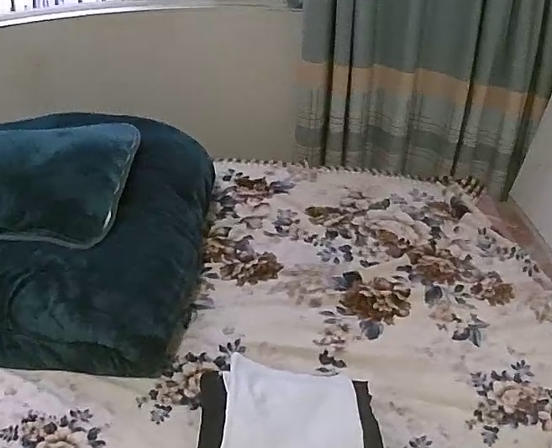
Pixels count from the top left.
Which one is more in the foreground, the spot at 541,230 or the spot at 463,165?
spot at 541,230
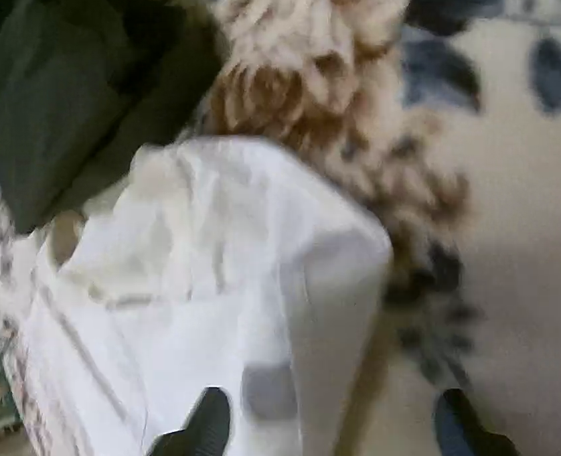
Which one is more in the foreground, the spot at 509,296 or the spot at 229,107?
spot at 509,296
